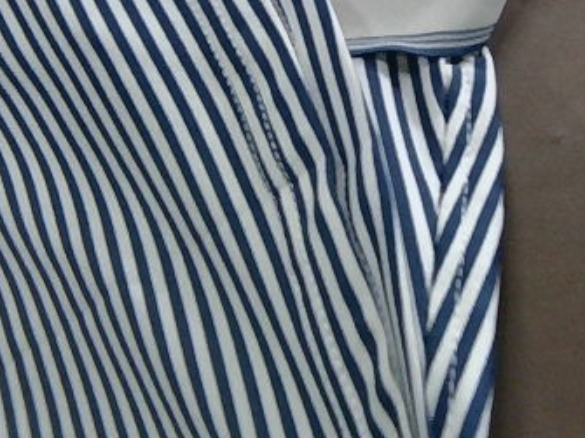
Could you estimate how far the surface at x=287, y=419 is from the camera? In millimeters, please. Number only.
205
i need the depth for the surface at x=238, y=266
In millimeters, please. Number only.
209
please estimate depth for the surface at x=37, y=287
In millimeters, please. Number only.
234
